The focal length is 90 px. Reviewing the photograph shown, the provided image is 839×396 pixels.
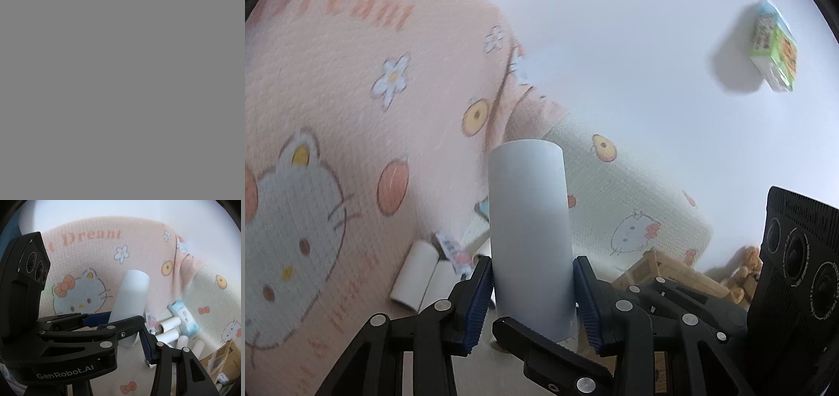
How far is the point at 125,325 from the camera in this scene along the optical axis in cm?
9.1

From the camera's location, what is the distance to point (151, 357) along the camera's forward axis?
6.6cm

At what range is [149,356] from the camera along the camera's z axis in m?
0.07

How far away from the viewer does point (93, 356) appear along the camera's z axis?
0.155 feet

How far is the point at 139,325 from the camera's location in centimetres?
10.3

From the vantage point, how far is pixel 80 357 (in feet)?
0.14

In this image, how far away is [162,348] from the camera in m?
0.07

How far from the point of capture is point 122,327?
0.09 metres

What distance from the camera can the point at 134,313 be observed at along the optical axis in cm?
11.6
